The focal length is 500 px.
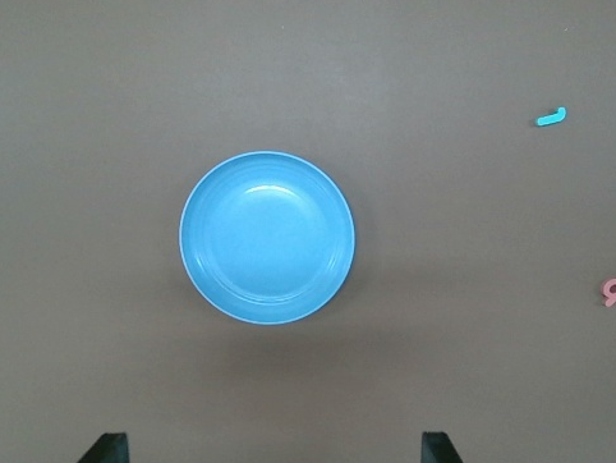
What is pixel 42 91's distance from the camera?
561 mm

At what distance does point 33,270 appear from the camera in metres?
0.589

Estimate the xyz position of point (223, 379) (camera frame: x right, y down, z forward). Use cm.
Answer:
(-10.5, 18.3, 60.5)

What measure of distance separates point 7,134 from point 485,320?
599 mm

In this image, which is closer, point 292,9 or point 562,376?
point 292,9

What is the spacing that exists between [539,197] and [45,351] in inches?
24.49

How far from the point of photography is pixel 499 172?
1.862ft

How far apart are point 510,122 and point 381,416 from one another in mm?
382

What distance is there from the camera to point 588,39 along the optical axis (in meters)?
0.547

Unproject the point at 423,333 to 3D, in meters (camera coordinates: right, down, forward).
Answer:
(0.140, 0.123, 0.594)

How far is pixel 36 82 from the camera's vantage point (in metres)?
0.559

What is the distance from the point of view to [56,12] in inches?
21.61

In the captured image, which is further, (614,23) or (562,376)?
(562,376)

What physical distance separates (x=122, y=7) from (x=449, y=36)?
35.8 cm

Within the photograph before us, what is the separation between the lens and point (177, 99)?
22.05 inches

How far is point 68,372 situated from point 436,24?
596 millimetres

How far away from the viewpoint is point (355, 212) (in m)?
0.576

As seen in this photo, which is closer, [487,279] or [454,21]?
[454,21]

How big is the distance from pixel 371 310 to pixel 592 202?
284 mm

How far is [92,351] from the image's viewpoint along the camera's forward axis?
1.975 feet

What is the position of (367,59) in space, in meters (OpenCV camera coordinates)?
(0.065, -0.188, 0.553)
